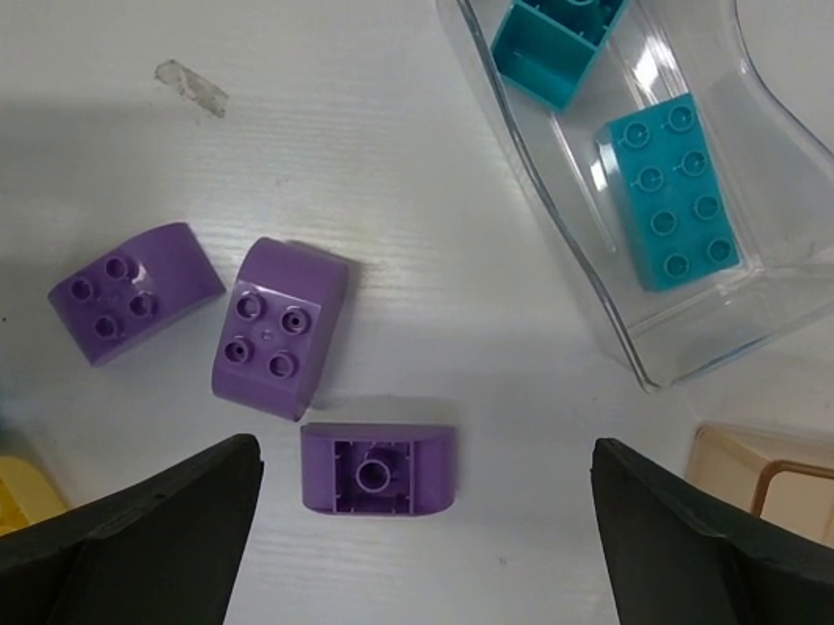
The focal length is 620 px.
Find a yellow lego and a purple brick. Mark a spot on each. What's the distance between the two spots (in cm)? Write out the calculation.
Yellow lego: pixel (2, 495), depth ≈ 24.1 cm
Purple brick: pixel (156, 278), depth ≈ 22.9 cm
Gap across the image ≈ 10.7 cm
Depth gap = 24.1 - 22.9 = 1.2 cm
Total distance = √(gap across the image² + depth gap²) = √(10.7² + 1.2²) = 10.8 cm
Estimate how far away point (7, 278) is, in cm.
24.8
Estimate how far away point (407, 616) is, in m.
0.268
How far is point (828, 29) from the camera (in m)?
0.228
